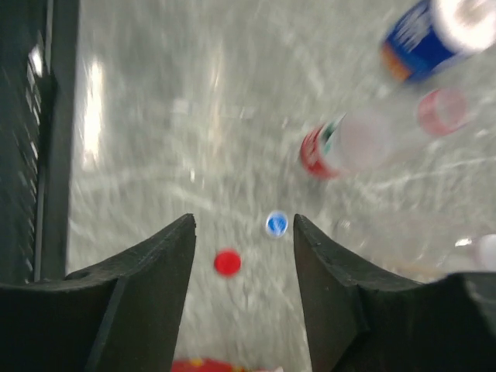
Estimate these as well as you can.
(1) Looking at the image, is the small blue cap at [276, 225] situated on the gripper's left or right? Answer in a sentence.
Solution: To line up with the small blue cap at [276, 225], the gripper must shift right.
(2) Ignoring left-right and up-down, how far ahead of the fingers along the gripper's pointing direction is the red cap at [228, 260], in centimetres? Roughly is fine. Answer in a sentence.
Solution: The along-axis distance from the fingertips to the red cap at [228, 260] works out to 8 cm.
(3) How far is the red label at [312, 162] from my fingertips, in centimetres? Roughly is fine. Answer in a sentence.
Solution: The straight-line distance between the gripper tips and the red label at [312, 162] is 21 cm.
(4) Relative to the hand, does the red cap at [228, 260] fall on the left or right? Answer in a sentence.
Solution: The lateral correction needed for the red cap at [228, 260] is to the left.
